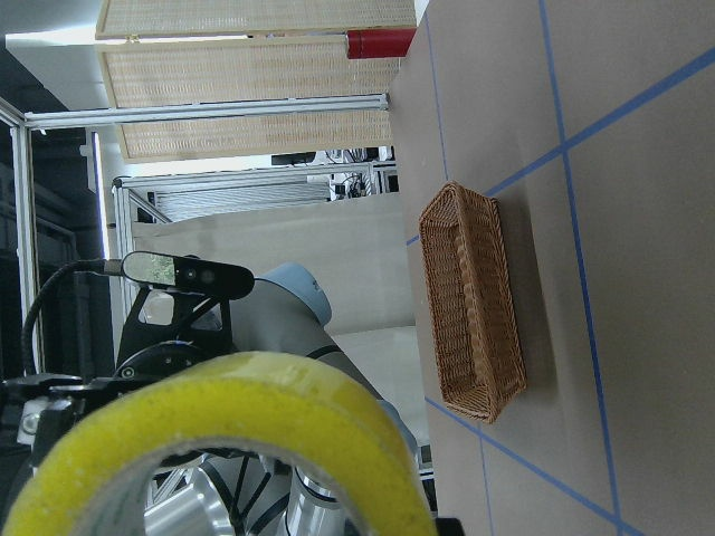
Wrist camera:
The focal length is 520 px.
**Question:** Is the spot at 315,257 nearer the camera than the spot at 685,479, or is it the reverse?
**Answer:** The spot at 685,479.

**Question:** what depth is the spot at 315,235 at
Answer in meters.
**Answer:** Approximately 1.87 metres.

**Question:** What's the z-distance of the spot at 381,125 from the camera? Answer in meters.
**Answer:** Approximately 1.83 metres.

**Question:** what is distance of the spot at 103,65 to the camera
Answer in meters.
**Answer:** Approximately 1.65 metres.

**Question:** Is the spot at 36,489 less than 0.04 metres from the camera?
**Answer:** No.

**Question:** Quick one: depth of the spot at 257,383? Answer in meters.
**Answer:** Approximately 0.10 metres.

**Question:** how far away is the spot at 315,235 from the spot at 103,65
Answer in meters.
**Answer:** Approximately 0.88 metres.

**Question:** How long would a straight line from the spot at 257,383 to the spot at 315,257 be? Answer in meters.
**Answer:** Approximately 1.77 metres.

